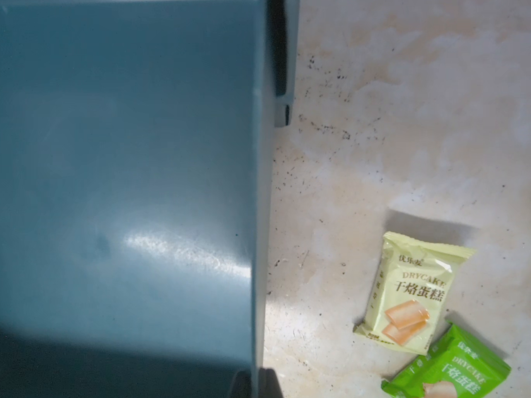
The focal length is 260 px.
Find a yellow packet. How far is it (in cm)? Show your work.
Location: (419, 266)
Edges: (395, 349), (429, 242)
Size in the image = √((429 - 395)² + (349 - 242)²) = 112 px
Physical size ≈ 7.8 cm
Distance from the camera = focal length × physical size / size in the image = 260 × 7.8 / 112 = 18.1 cm
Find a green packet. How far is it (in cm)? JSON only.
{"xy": [452, 376], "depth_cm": 18.8}
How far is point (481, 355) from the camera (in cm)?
18.3
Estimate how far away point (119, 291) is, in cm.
13.9
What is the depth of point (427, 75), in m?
0.162
